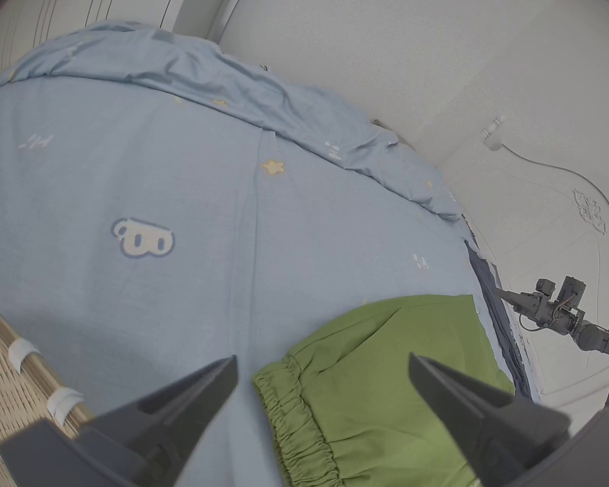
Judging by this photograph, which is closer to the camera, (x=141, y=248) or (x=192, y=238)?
(x=141, y=248)

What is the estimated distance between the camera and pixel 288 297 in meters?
0.174

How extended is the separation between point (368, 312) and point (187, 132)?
1.032ft

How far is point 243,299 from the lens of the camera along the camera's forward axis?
0.154m

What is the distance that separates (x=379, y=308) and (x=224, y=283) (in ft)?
0.509

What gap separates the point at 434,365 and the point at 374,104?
1574mm

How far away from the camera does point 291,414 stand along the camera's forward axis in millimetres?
101

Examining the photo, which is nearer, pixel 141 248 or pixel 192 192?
pixel 141 248

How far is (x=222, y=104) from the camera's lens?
311 millimetres

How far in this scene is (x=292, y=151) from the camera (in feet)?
1.110

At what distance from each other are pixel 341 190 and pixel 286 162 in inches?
4.05

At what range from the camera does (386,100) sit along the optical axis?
117.7cm

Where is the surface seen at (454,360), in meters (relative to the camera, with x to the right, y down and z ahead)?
(0.202, 0.158, 0.205)

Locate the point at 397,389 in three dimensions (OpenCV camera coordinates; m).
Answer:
(0.081, 0.130, 0.143)

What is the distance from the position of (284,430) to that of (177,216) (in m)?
0.182

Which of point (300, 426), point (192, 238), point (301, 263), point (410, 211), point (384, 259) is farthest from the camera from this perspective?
point (410, 211)

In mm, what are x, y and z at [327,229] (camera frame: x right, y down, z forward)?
(29, -18, 258)

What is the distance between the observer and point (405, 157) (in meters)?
0.557

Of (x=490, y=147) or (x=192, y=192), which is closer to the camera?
(x=192, y=192)

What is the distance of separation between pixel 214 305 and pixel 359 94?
4.934ft

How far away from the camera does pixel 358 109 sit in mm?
570

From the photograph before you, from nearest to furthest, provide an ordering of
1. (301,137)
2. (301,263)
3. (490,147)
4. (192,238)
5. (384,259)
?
(192,238)
(301,263)
(384,259)
(301,137)
(490,147)

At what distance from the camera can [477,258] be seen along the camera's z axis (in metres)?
0.609
